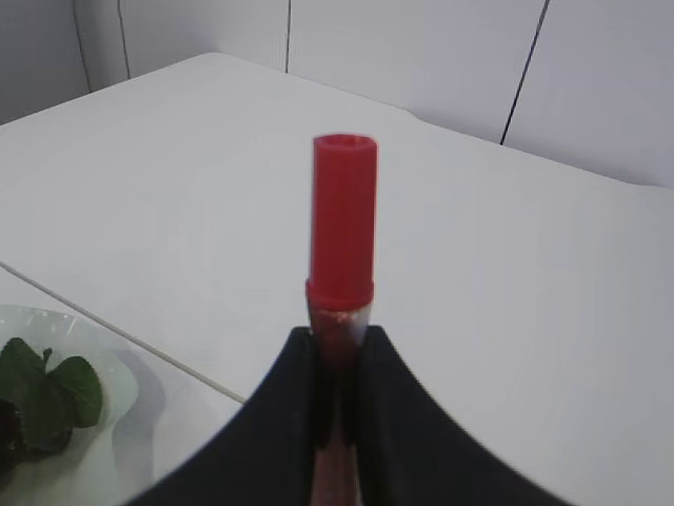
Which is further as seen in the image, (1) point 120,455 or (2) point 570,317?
(2) point 570,317

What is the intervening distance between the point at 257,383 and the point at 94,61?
108.2cm

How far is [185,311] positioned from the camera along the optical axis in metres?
0.455

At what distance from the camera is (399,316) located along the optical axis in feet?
1.536

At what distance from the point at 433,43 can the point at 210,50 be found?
1.492 feet

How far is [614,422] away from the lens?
0.397 meters

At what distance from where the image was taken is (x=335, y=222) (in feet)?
0.316

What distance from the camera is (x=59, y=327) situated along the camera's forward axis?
1.210ft

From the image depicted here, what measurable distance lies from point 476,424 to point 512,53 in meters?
0.527

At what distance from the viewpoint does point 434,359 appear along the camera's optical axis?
0.432 m

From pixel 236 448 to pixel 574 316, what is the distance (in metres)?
0.478

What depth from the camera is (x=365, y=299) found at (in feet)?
0.336

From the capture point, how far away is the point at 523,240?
0.577 meters

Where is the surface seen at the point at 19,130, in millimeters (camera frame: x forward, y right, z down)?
(693, -426, -138)

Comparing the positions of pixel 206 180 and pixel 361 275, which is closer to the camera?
pixel 361 275

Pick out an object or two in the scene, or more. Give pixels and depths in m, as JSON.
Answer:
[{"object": "colored glue", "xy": [342, 237], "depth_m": 0.097}]

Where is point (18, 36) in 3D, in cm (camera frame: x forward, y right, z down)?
(109.4, -67.5, -41.5)

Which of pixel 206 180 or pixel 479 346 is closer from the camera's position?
pixel 479 346
